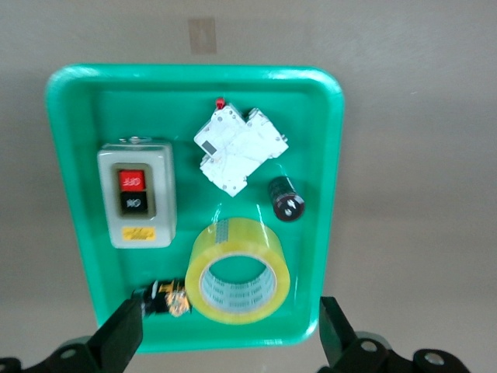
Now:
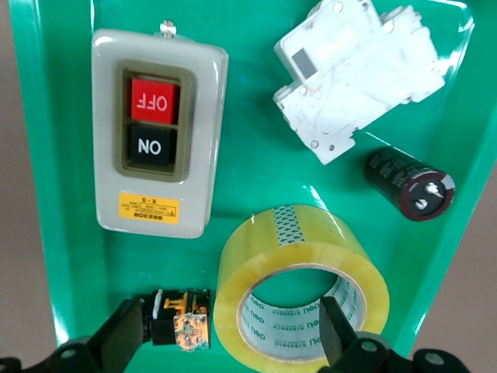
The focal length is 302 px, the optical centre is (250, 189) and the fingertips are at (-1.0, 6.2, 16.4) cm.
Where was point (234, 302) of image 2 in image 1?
[195, 282]
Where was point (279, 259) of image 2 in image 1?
[214, 254]
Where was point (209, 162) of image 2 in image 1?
[166, 205]
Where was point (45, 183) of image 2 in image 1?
[81, 226]
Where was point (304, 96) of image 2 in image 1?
[212, 163]
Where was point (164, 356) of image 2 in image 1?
[165, 323]
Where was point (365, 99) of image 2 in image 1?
[246, 160]
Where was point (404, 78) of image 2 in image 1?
[265, 146]
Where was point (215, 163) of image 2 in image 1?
[173, 204]
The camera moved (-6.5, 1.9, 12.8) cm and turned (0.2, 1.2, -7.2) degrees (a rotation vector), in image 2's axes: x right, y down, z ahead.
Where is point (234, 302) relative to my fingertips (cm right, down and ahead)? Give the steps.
In image 1: (195, 282)
Lens distortion: small
Without the rotation = (195, 282) rotated by (-0.2, -1.2, 7.2) degrees = (177, 275)
Parallax in x = 177 - 234 = -57 px
Pixels from centre = 177 - 250 = -73 px
Depth = (focal length * move right - pixels from centre * move ahead) / parallax = (302 * (-6.5) - (-73) * 12.8) / (-57) = (-1963 - (-934.4)) / (-57) = -1028.6 / (-57) = 18.0 cm
Right of the camera = (x - centre x) * depth / focal length = (234 - 250) * 18.0 / 302 = -1.0 cm
Down from the camera = (y - centre y) * depth / focal length = (302 - 189) * 18.0 / 302 = 6.7 cm
Offset = (right, down, depth) - fingertips = (-1.0, 6.7, 18.0) - (-1.0, 6.2, 16.4) = (0.0, 0.5, 1.6) cm
Would closing now pinch that exact spot? no
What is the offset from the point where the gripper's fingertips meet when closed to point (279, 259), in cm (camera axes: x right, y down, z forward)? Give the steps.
In image 1: (214, 254)
Lens distortion: small
Without the rotation = (214, 254) rotated by (-0.2, -1.2, 7.2) degrees = (200, 250)
Parallax in x = 200 - 279 = -79 px
Pixels from centre = 200 - 250 = -50 px
Depth = (focal length * move right - pixels from centre * move ahead) / parallax = (302 * (-6.5) - (-50) * 12.8) / (-79) = (-1963 - (-640)) / (-79) = -1323 / (-79) = 16.7 cm
Right of the camera = (x - centre x) * depth / focal length = (279 - 250) * 16.7 / 302 = 1.6 cm
Down from the camera = (y - centre y) * depth / focal length = (259 - 189) * 16.7 / 302 = 3.9 cm
Offset = (right, down, depth) - fingertips = (1.6, 3.9, 16.7) - (-1.0, 6.2, 16.4) = (2.6, -2.3, 0.3) cm
Would closing now pinch that exact spot? no
